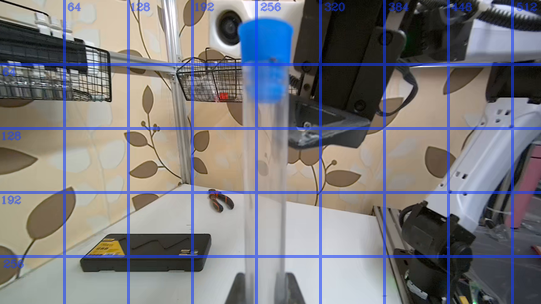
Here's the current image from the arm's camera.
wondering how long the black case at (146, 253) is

about 24.8 centimetres

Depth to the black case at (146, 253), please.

about 43.6 centimetres

